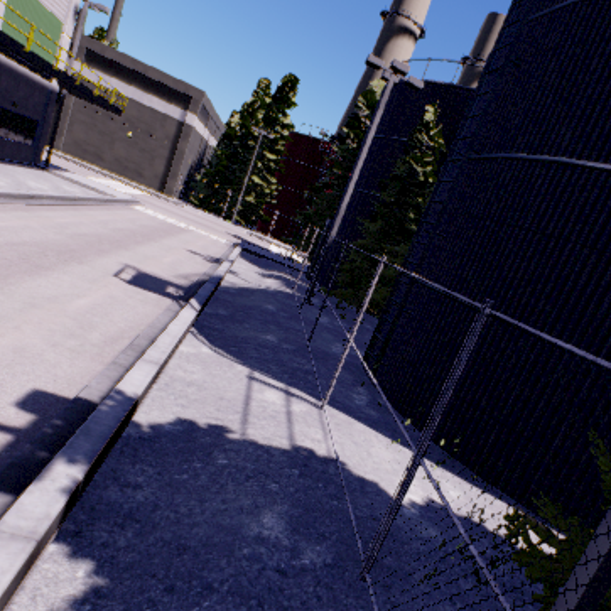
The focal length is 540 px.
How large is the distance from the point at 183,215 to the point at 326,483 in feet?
141

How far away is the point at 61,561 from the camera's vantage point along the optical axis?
4721 millimetres

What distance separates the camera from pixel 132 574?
15.7ft

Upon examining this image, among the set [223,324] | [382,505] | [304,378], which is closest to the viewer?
[382,505]

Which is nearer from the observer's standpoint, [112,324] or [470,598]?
[470,598]

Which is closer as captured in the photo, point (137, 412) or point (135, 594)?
point (135, 594)

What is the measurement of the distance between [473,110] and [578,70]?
116 inches

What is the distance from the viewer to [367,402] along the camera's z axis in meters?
12.1

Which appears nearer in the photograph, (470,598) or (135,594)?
(135,594)

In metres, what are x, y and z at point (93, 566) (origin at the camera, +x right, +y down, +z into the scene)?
(-1.88, 2.35, 4.77)

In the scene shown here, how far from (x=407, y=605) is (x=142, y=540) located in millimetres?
2771

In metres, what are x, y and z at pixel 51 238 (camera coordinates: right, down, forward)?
(-7.36, -1.78, 17.42)

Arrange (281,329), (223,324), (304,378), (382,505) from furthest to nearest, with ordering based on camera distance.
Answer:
1. (281,329)
2. (223,324)
3. (304,378)
4. (382,505)

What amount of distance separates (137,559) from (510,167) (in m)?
10.2

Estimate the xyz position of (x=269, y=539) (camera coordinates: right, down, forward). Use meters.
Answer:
(-0.38, 2.51, 5.54)

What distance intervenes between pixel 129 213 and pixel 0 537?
30.2 meters

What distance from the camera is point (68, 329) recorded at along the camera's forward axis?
10093 mm

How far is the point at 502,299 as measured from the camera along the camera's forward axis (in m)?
10.5

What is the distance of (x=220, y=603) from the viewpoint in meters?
4.49

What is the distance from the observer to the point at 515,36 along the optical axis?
1225cm

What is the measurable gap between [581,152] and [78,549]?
33.1 feet

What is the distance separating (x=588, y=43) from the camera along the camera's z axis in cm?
1060

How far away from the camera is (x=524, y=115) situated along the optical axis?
11.6m
